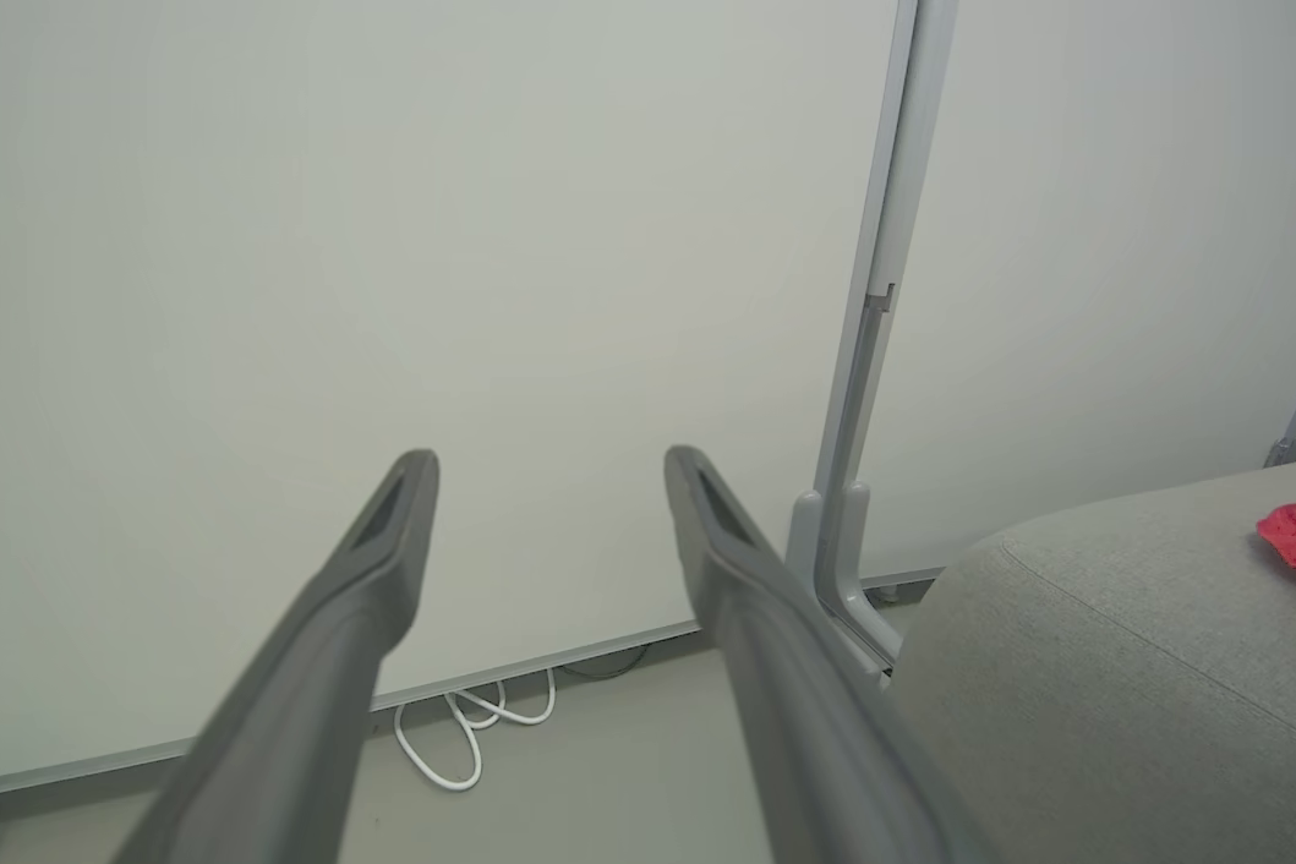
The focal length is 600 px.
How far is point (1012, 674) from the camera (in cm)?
44.1
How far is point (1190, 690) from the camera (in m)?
0.347
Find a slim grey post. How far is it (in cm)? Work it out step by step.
Pixel: (831, 506)
Endpoints: (841, 619), (891, 50)
Apparent size = √((891 - 841)² + (619 - 50)²) = 571 px
True size ≈ 69.6 cm
Depth = focal length × true size / apparent size = 600 × 69.6 / 571 = 73.1 cm
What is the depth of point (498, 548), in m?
0.646
